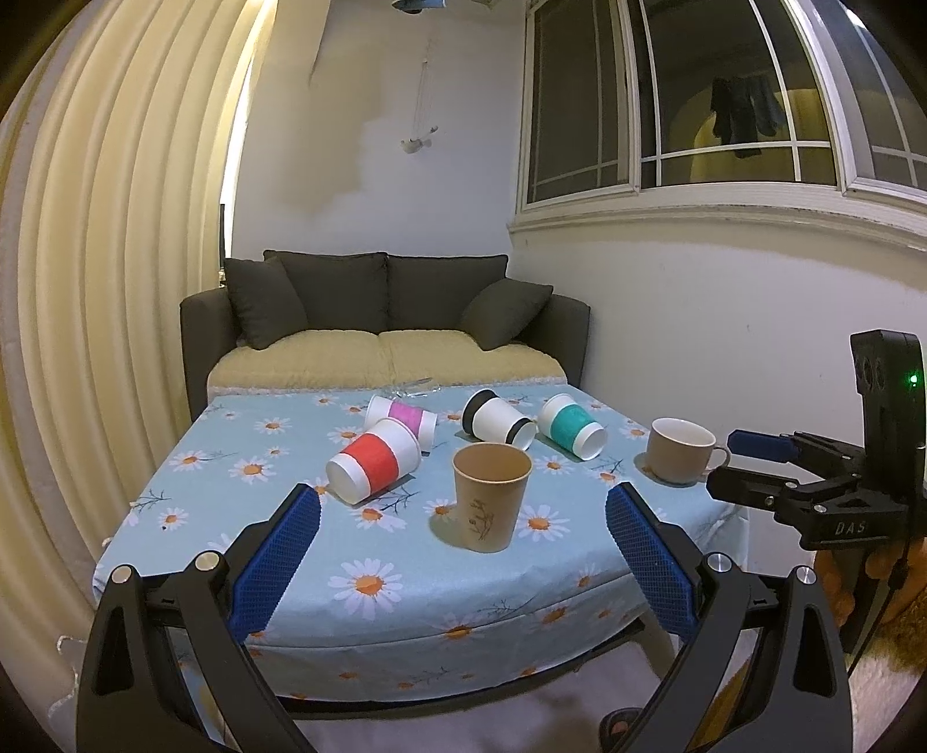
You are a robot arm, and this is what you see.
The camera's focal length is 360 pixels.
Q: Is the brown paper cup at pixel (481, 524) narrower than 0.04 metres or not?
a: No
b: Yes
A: a
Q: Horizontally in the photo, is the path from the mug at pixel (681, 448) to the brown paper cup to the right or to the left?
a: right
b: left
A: b
